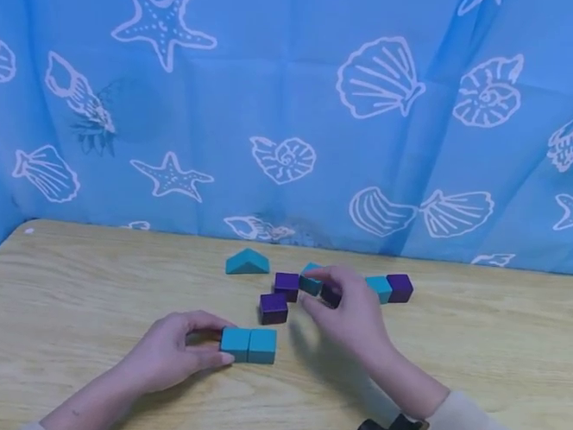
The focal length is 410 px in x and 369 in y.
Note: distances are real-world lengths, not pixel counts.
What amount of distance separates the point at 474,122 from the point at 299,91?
20.2cm

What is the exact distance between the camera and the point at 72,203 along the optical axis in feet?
2.016

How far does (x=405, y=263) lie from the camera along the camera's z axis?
61.4cm

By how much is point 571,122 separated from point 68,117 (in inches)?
22.57

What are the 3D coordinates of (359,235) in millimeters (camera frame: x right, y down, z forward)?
(106, 32, 589)

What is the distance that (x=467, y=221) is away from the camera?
0.544 m

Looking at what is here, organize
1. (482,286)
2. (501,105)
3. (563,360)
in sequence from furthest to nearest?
(482,286) → (563,360) → (501,105)

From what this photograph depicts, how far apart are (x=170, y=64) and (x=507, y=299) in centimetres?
54.3

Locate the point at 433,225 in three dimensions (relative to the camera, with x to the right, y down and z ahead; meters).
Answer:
(0.204, 0.017, 0.558)

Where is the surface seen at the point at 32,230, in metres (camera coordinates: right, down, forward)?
(-0.376, 0.026, 0.626)

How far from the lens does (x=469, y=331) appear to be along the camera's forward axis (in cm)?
51.3

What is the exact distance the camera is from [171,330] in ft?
1.341

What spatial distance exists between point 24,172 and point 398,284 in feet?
1.780

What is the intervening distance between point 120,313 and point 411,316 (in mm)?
366

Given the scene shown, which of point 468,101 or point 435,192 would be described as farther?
point 435,192

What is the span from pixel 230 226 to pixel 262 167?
131 millimetres

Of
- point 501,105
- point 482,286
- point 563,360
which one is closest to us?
point 501,105

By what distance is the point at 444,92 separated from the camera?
411 millimetres

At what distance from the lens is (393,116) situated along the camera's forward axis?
455mm

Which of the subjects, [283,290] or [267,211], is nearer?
[283,290]

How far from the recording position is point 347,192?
0.540m

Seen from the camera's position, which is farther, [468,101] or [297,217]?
[297,217]

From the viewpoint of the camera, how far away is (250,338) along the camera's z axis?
1.503ft
